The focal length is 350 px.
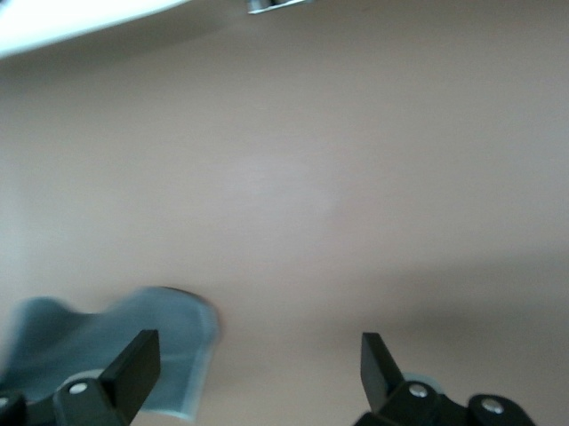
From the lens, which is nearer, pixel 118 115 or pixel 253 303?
pixel 253 303

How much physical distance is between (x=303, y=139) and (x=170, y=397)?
0.372m

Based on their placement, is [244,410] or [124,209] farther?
[124,209]

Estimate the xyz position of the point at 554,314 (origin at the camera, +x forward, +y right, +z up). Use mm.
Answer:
(363, 285, -107)

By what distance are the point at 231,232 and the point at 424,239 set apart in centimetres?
23.2

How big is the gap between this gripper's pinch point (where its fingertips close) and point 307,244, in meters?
0.258

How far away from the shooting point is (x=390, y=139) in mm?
401

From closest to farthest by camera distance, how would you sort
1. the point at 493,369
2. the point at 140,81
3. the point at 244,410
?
the point at 493,369 < the point at 244,410 < the point at 140,81

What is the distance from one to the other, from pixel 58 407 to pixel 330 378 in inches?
14.19

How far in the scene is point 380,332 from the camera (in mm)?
398

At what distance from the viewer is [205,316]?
1.447 feet

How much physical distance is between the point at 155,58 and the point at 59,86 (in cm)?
15.7

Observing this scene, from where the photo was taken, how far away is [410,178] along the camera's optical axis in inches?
15.58

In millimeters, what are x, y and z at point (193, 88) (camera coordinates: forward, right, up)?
(453, -123, 167)

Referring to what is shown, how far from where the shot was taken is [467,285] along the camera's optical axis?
14.99 inches

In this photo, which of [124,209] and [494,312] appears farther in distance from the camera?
[124,209]

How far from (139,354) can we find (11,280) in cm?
51.7

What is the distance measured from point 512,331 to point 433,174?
19.1 cm

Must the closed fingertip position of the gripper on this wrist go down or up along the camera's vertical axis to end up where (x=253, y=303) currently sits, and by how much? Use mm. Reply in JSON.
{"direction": "down", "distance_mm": 51}

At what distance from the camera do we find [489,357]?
374mm

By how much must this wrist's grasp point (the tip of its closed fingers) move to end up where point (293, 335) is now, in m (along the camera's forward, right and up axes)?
(0.255, 0.019, -0.088)

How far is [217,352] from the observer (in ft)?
1.436

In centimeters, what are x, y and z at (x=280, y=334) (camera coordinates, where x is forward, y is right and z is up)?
(42.2, -0.8, -14.7)

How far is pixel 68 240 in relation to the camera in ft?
1.596

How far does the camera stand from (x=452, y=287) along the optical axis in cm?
38.4

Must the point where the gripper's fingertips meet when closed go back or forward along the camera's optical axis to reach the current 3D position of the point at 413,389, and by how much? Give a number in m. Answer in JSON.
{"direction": "back", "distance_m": 0.060}

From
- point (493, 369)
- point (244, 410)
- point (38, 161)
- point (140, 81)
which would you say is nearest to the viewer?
point (493, 369)
